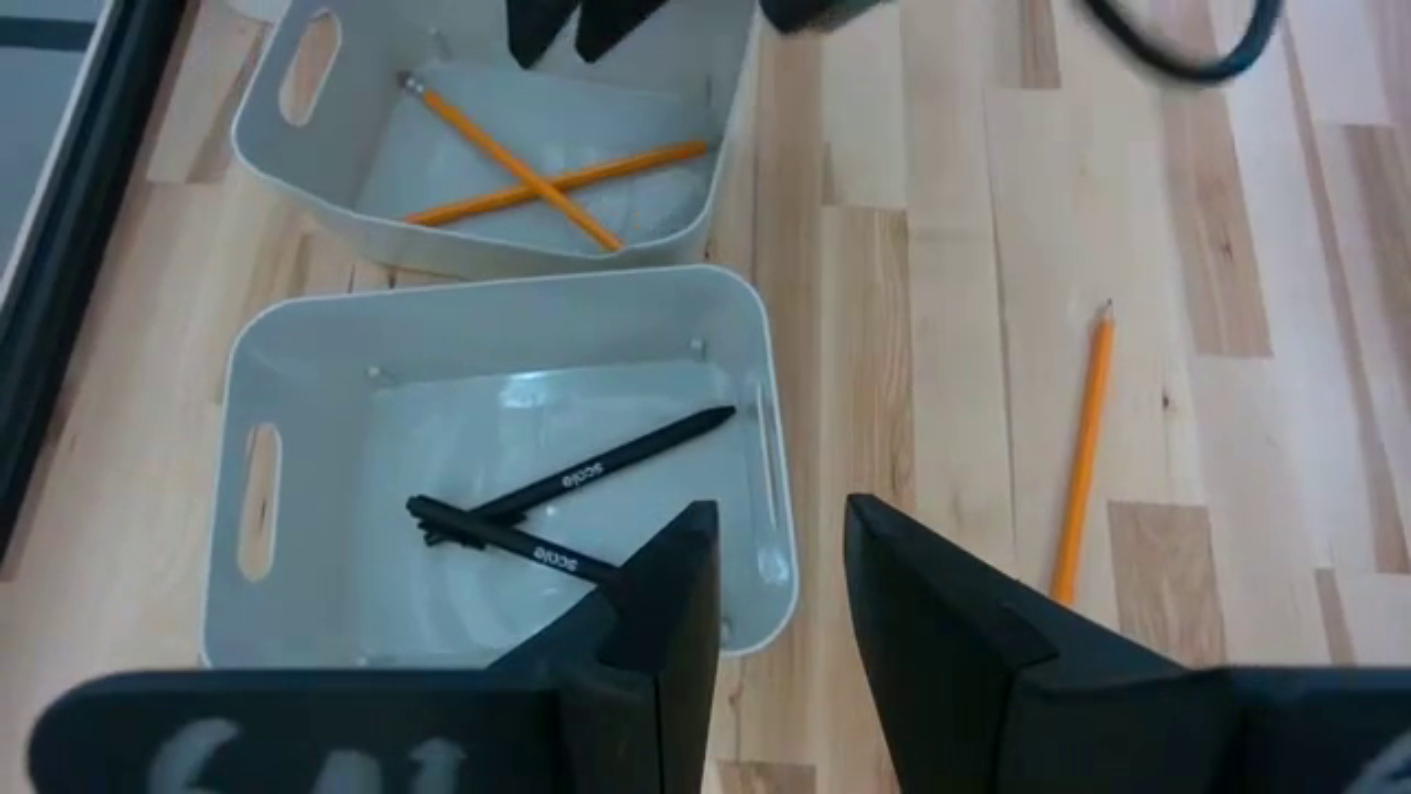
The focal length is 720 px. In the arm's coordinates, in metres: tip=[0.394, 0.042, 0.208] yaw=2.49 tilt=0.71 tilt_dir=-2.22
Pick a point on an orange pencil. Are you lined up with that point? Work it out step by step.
Orange pencil: pixel (673, 153)
Where the gripper would land, going straight down: (742, 609)
Offset right in the image ≈ -0.031 m
Offset up in the image ≈ 0.228 m
Image right, in the arm's axes = (cos(yaw), sin(yaw)) = (cos(2.49), sin(2.49)) = (-0.795, 0.606)
Image up, in the arm's axes = (-sin(yaw), cos(yaw)) = (-0.606, -0.795)
Move = offset right * image right + offset up * image up = -0.031 * (-0.795, 0.606) + 0.228 * (-0.606, -0.795) = (-0.114, -0.200) m
New position = tip + move = (0.394, 0.042) + (-0.114, -0.200) = (0.280, -0.158) m
Distance to move = sqrt((-0.114)^2 + (-0.200)^2) = 0.230 m
Lined up (within 0.02 m)? 0.230 >= 0.02, so no
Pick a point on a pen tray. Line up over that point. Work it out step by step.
Pen tray: pixel (437, 393)
Where the gripper would land, going straight down: (742, 609)
Offset right in the image ≈ -0.138 m
Offset up in the image ≈ 0.101 m
Image right, in the arm's axes = (cos(yaw), sin(yaw)) = (cos(2.49), sin(2.49)) = (-0.795, 0.606)
Image up, in the arm's axes = (-sin(yaw), cos(yaw)) = (-0.606, -0.795)
Move = offset right * image right + offset up * image up = -0.138 * (-0.795, 0.606) + 0.101 * (-0.606, -0.795) = (0.049, -0.164) m
New position = tip + move = (0.394, 0.042) + (0.049, -0.164) = (0.443, -0.122) m
Distance to move = sqrt(0.049^2 + (-0.164)^2) = 0.171 m
Lined up before the move (within 0.02 m)? 0.171 >= 0.02, so no
